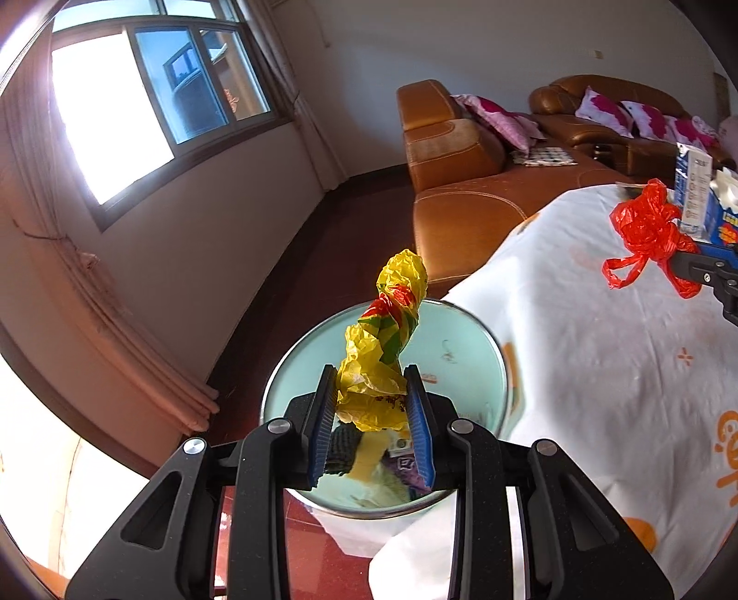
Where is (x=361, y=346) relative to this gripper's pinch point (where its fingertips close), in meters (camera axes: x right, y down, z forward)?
(-0.003, -0.018, -0.020)

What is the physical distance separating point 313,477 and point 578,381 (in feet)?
0.58

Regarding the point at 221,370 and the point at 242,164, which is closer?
the point at 221,370

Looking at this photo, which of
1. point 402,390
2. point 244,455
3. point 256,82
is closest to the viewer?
point 244,455

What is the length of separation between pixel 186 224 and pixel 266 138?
985 millimetres

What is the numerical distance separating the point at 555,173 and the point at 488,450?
123.3 centimetres

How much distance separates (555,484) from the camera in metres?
0.05

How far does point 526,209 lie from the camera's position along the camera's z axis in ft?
2.52

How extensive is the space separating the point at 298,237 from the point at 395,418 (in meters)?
1.94

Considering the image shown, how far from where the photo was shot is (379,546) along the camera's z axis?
0.31 metres

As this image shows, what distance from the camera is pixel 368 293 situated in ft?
4.55

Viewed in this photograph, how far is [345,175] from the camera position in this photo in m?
2.49

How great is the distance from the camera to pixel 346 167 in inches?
97.76

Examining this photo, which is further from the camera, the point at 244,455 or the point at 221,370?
the point at 221,370

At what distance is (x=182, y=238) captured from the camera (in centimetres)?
100.5

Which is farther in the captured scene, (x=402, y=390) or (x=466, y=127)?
(x=466, y=127)

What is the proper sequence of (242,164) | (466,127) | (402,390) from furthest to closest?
(242,164) > (466,127) > (402,390)

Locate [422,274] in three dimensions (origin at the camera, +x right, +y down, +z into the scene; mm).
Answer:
(30, -16, 161)

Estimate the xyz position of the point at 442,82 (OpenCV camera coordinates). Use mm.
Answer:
(624, -1899, 1849)

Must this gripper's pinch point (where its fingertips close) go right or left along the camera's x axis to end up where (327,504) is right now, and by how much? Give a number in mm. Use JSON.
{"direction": "left", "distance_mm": 30}

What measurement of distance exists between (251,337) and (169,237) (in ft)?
2.11

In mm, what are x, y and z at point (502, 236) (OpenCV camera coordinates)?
(390, -197, 757)

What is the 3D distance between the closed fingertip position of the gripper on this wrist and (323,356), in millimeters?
196

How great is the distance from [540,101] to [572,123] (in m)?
0.55

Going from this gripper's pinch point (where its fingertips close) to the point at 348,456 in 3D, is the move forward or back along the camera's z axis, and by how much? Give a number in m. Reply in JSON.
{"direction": "forward", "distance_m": 0.126}

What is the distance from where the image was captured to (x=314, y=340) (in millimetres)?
304

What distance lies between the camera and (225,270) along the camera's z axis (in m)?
1.25
